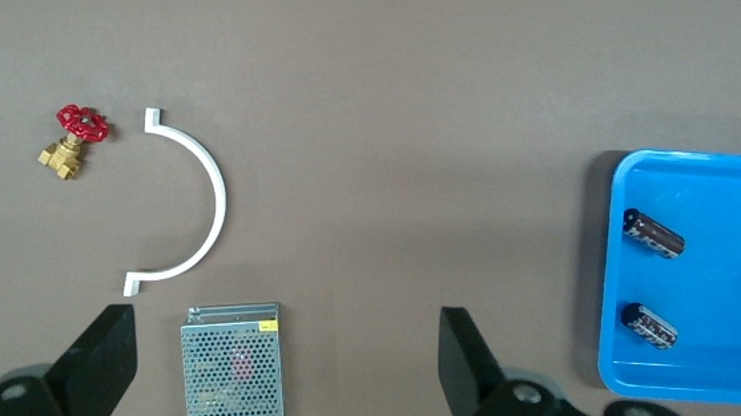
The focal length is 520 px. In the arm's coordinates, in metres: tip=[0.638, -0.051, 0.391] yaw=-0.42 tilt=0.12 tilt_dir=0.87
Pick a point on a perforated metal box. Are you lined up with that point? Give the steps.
Perforated metal box: pixel (230, 340)
Spot straight below the gripper: (299, 207)
Gap right in the image ~ -0.072 m
Gap up in the image ~ -0.131 m
Image right, in the arm's axes = (cos(yaw), sin(yaw)) = (cos(-0.42), sin(-0.42)) = (0.913, -0.408)
Image up, in the arm's axes = (-sin(yaw), cos(yaw)) = (0.408, 0.913)
Move = gap right * image right + gap up * image up = -0.072 * (0.913, -0.408) + (-0.131) * (0.408, 0.913) = (-0.119, -0.090) m
Target = tip + move = (0.638, -0.051) + (-0.119, -0.090) = (0.519, -0.141) m
Distance to move = sqrt((-0.119)**2 + (-0.090)**2) = 0.149 m
Lined up (within 0.02 m)? 0.149 >= 0.02, so no
